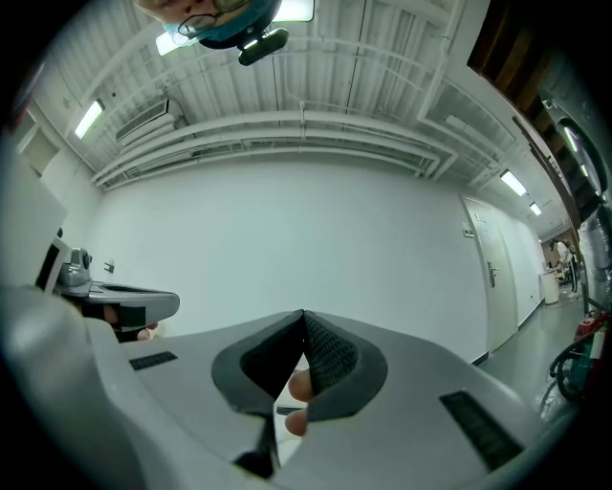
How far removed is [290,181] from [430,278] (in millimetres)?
1559

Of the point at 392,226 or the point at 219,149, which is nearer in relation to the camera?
the point at 392,226

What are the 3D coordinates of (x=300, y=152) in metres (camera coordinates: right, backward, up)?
(-0.043, -1.555, 1.057)

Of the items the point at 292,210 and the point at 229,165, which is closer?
the point at 292,210

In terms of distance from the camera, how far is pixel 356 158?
152.5 cm

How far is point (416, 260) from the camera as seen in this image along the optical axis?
1041 millimetres

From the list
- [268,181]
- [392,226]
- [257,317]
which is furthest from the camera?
[268,181]

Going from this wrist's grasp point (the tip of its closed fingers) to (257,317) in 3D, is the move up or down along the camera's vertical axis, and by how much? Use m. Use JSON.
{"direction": "down", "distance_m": 0.459}

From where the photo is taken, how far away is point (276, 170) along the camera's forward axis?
4.694 feet

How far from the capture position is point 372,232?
1.144 meters

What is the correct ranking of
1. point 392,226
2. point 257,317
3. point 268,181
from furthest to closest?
point 268,181, point 392,226, point 257,317

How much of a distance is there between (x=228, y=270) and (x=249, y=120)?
1.350 metres

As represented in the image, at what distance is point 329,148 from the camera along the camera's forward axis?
4.341 feet

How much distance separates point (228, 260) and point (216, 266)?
0.108 meters

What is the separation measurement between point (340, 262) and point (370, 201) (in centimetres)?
68.1

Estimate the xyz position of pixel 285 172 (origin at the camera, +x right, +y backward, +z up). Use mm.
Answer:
(-197, -1417, 722)

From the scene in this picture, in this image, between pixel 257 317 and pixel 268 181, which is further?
pixel 268 181

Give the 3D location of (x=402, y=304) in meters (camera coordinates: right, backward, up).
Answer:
(0.727, -0.909, -0.467)

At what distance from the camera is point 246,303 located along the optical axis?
93.1 cm

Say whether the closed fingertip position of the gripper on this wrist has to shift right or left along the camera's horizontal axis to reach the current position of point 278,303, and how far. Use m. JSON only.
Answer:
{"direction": "left", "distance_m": 0.167}

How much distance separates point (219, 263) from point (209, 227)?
378 millimetres

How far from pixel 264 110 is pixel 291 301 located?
1868 millimetres

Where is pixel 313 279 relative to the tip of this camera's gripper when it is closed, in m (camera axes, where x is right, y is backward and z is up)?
(0.069, -0.889, -0.213)

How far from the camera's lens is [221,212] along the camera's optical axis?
123.1 cm

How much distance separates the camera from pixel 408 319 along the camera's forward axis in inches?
34.02

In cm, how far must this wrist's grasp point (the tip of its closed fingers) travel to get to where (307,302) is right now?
90.1

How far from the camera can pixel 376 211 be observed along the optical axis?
4.015 ft
